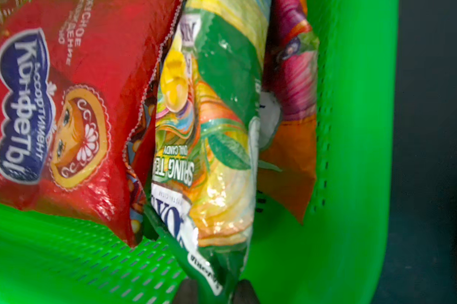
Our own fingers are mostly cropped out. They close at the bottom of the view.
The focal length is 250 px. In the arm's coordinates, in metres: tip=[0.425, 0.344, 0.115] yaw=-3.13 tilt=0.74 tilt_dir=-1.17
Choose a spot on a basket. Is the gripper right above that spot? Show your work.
Basket: at (357, 187)
Spot straight below the gripper: (205, 298)
Gap right in the image ≈ 0.056 m
Gap up in the image ≈ 0.039 m
Image right, in the arm's axes = (cos(yaw), sin(yaw)) = (cos(-3.13), sin(-3.13)) = (-1.000, -0.012)
Image up, in the arm's axes = (-sin(yaw), cos(yaw)) = (0.012, -1.000)
Move = gap right · image right + gap up · image up = 0.056 · (-1.000, -0.012) + 0.039 · (0.012, -1.000) = (-0.056, -0.040) m
Target = tip + move = (0.425, 0.344) + (-0.056, -0.040) = (0.369, 0.304) m
Distance to move = √((-0.056)² + (-0.040)²) = 0.069 m
Lined up (within 0.02 m)? 0.069 ≥ 0.02, so no
